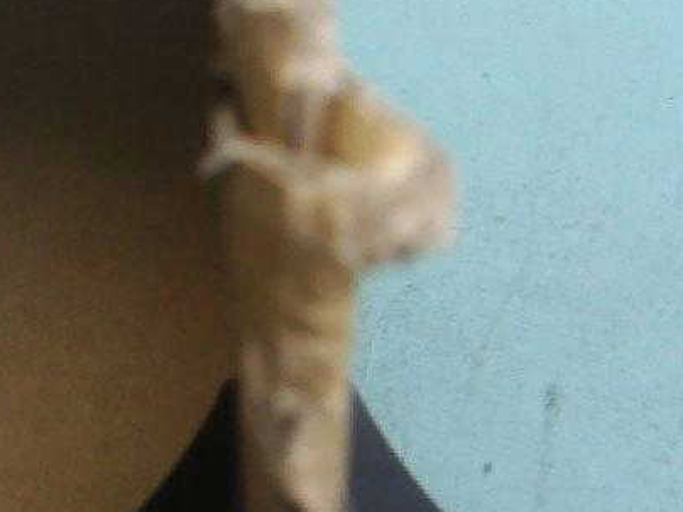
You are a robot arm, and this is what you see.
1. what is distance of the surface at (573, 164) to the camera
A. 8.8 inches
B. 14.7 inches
B
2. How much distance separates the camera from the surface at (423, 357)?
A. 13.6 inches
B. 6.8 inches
A
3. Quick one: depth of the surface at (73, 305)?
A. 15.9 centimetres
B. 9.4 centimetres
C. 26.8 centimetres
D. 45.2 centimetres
A
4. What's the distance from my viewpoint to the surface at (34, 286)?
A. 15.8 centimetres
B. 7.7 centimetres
A
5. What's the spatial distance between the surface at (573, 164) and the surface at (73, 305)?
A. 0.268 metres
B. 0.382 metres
A
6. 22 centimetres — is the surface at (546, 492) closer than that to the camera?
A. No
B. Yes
A
